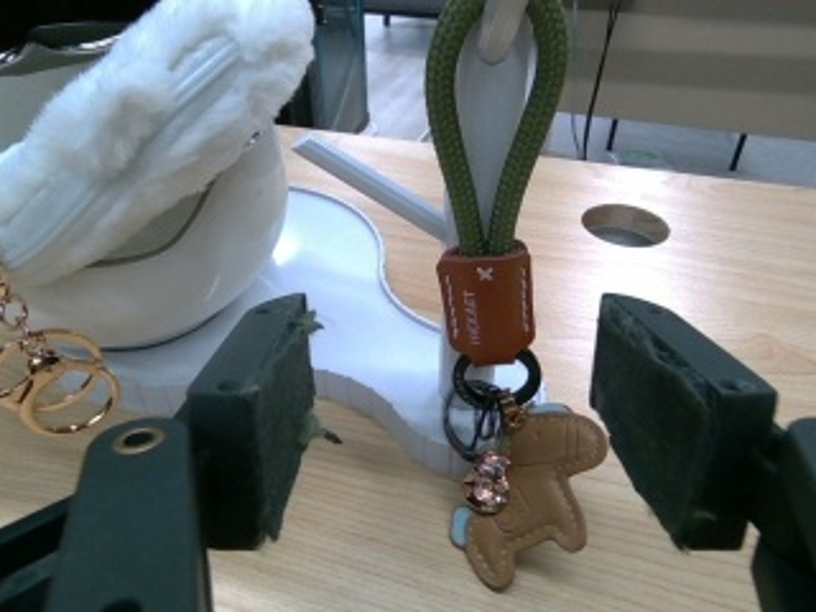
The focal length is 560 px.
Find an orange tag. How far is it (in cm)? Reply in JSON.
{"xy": [488, 299], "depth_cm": 14.6}
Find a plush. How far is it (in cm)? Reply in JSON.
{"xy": [156, 118], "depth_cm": 13.0}
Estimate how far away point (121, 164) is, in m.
0.128
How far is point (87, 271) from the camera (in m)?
0.165
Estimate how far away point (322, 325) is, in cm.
23.2
